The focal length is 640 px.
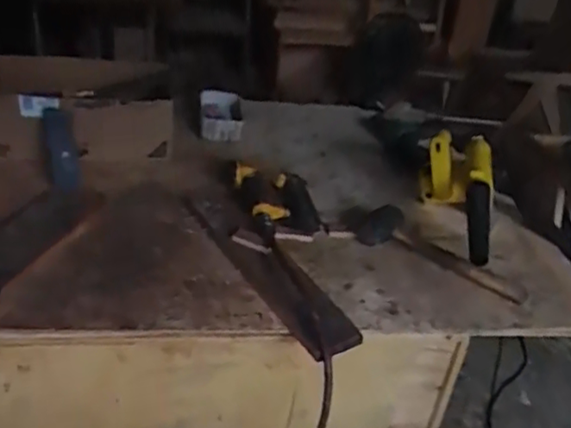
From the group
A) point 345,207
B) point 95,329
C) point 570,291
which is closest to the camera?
point 95,329

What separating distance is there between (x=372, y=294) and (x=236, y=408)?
1.023ft

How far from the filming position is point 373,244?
1.20 m

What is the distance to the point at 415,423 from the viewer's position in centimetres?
120.2

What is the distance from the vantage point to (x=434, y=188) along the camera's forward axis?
51.20 inches

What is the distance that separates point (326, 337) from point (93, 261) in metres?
0.42

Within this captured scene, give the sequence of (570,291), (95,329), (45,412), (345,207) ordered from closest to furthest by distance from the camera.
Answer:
(95,329), (45,412), (570,291), (345,207)

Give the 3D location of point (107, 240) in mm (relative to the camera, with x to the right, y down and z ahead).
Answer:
(-312, 46, 1115)

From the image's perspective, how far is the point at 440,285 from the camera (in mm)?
1144

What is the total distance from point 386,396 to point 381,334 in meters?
0.17

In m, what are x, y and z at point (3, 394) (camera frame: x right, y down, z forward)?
(-0.444, 0.285, 1.003)

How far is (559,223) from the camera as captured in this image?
8.510ft

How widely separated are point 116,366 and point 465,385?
54.31 inches

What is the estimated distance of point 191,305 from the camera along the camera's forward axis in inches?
40.67

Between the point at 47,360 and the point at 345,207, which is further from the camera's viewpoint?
the point at 345,207

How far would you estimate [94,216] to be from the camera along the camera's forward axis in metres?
1.15

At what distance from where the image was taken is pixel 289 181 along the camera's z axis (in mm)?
1357

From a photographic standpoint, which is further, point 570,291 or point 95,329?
point 570,291

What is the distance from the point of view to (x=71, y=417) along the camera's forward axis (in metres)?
1.06

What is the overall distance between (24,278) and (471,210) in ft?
2.63

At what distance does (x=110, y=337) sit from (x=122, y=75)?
0.65m

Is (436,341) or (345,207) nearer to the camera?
(436,341)

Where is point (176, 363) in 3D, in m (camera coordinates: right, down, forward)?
(-0.175, 0.240, 1.019)
